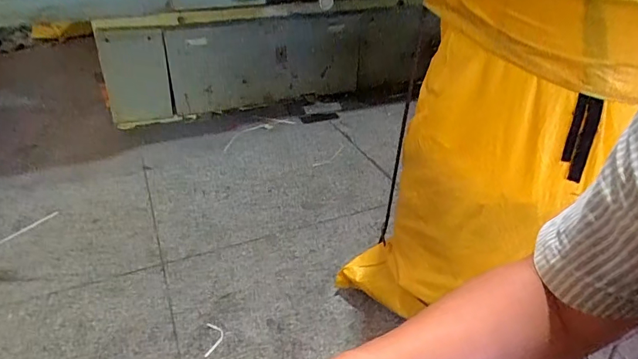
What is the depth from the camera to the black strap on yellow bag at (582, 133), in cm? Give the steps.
Opposite edges: (591, 96), (568, 180)
Real span across the line of sight ≈ 16.5 cm
Span in pixels = √((591 − 568)² + (180 − 96)²) = 87 px
Focal length ≈ 440 px
Depth = focal length × real span ÷ span in pixels = 440 × 16.5 ÷ 87 = 83.4 cm
